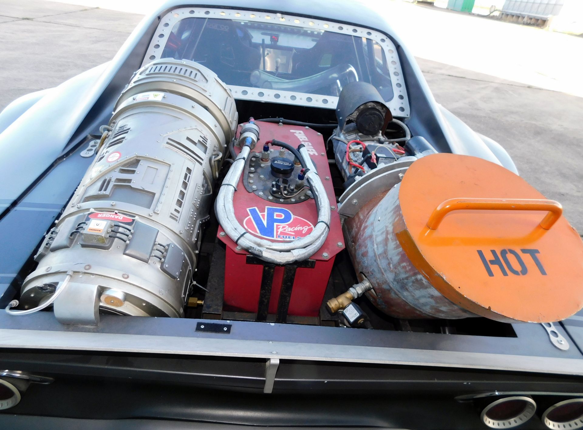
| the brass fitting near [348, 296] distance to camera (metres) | 1.189 |
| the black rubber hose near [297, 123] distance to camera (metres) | 1.935 |
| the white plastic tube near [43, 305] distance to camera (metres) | 0.958 |
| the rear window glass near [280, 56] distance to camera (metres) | 2.310 |
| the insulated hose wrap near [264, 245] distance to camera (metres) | 1.156 |
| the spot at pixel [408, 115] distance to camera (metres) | 2.051 |
